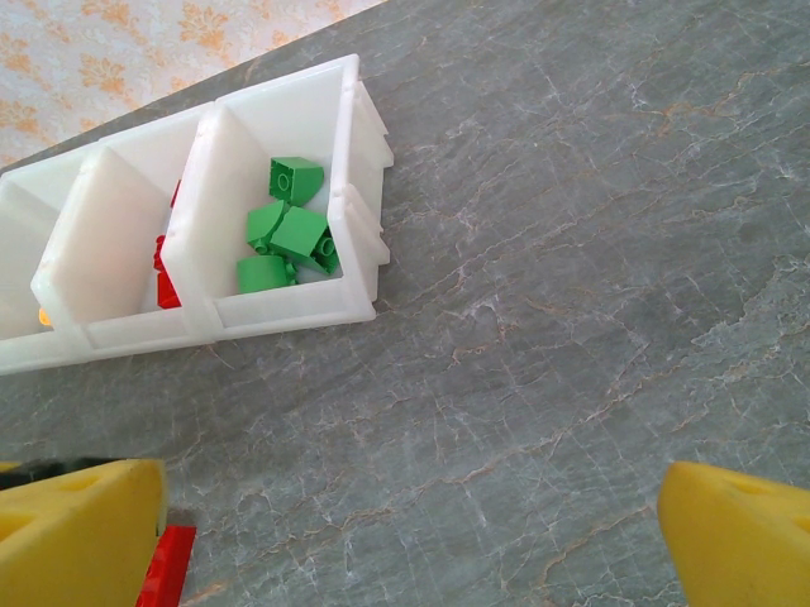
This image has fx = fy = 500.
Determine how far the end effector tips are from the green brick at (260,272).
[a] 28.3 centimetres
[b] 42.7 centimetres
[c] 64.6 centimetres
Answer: a
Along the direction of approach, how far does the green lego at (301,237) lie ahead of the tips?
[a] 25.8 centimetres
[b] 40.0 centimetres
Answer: a
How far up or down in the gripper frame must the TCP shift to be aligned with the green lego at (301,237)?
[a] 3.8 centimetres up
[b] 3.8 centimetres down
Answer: b
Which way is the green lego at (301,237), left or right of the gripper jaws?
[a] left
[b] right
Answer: a
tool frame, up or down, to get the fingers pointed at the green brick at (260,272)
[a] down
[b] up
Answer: a
